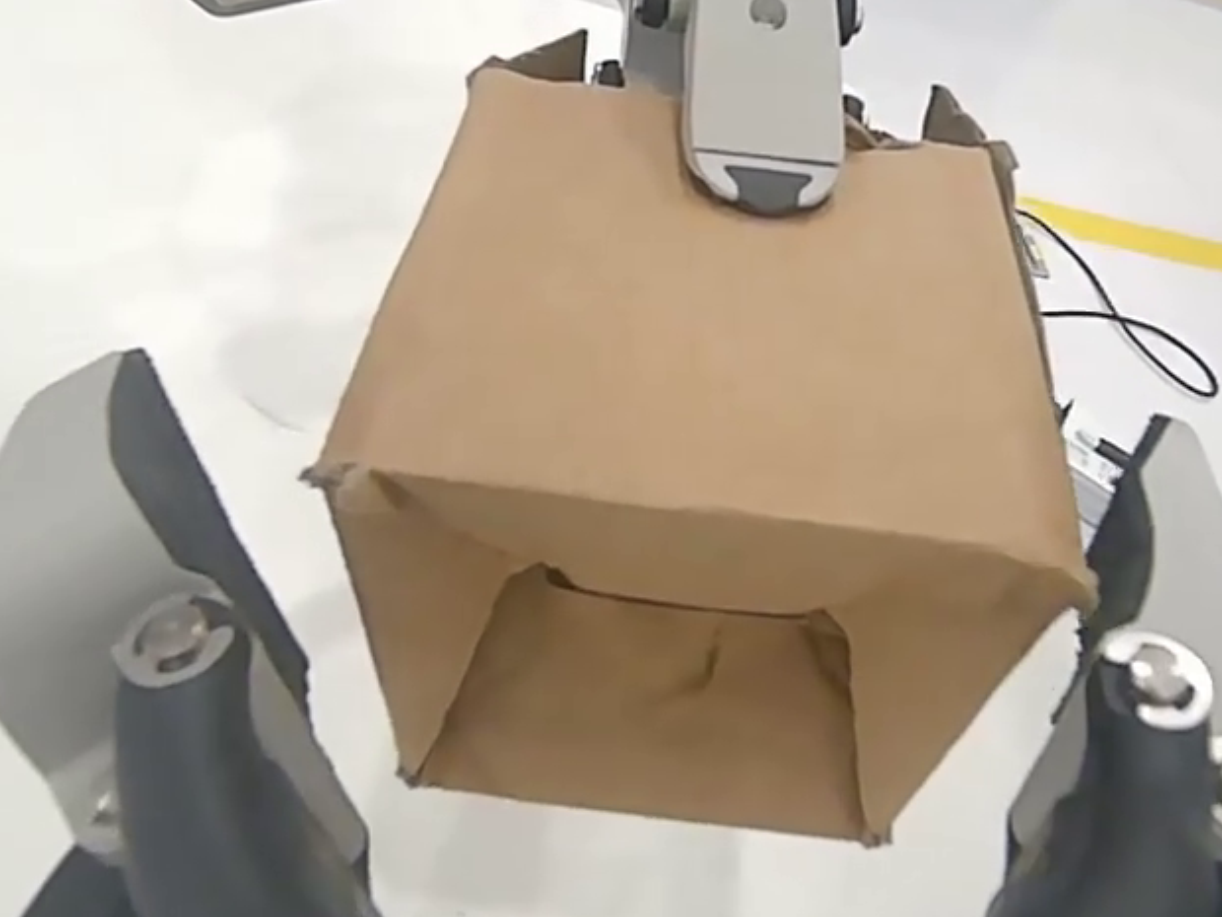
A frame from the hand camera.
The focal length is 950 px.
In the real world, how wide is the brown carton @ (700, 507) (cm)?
7.8cm
